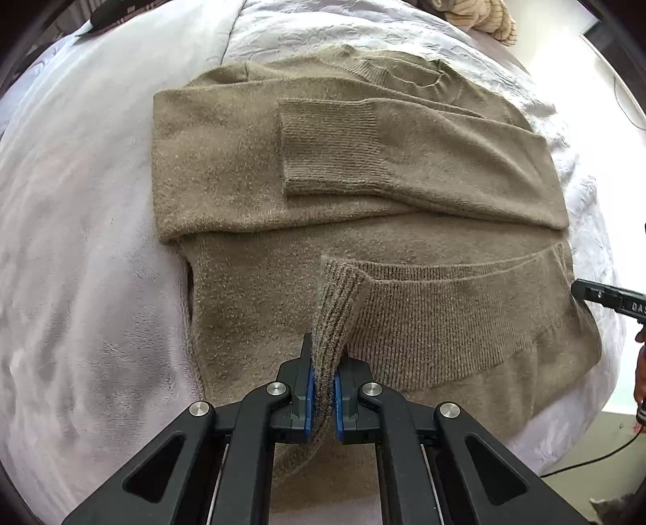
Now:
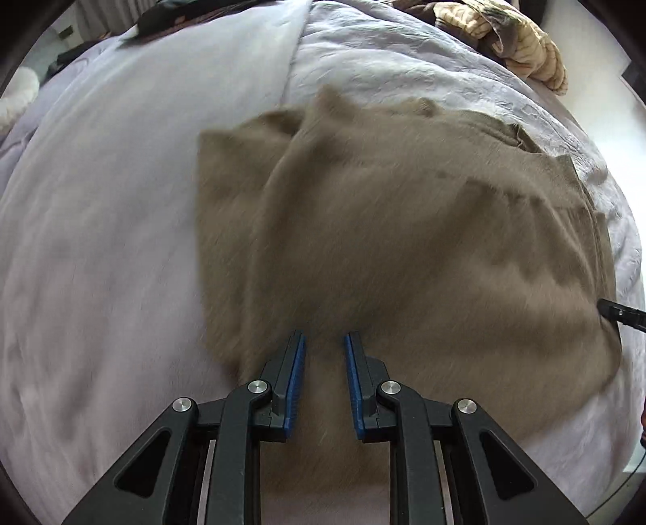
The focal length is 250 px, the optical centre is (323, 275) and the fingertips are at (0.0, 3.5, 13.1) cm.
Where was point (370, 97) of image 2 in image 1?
[296, 49]
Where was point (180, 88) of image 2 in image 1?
[137, 66]
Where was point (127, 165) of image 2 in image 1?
[96, 132]
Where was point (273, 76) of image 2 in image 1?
[215, 44]
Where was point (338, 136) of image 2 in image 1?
[265, 80]
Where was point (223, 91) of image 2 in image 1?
[172, 61]
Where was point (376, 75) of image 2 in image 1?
[303, 32]
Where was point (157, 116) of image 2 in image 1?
[118, 91]
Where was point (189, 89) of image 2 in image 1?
[145, 65]
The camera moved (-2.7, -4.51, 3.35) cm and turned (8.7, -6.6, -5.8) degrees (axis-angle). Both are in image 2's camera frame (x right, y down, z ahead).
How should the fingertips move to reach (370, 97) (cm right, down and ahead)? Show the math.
Match in image 1: (296, 49)
Lens distortion: too large to triangulate
Depth: about 17.8 cm
Right of the camera: about 4.2 cm
Down from the camera: about -15.8 cm
Offset = (right, down, depth) - fingertips = (4.2, -15.8, 17.8) - (0.0, 3.5, 13.1) = (4.2, -19.3, 4.7) cm
Between the fingers? no
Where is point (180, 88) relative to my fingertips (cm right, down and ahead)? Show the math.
Match in image 1: (137, 66)
Lens distortion: too large to triangulate
Depth: about 16.7 cm
Right of the camera: about -14.4 cm
Down from the camera: about -18.9 cm
Offset = (right, down, depth) - fingertips = (-14.4, -18.9, 16.7) - (0.0, 3.5, 13.1) = (-14.4, -22.4, 3.6) cm
Between the fingers? no
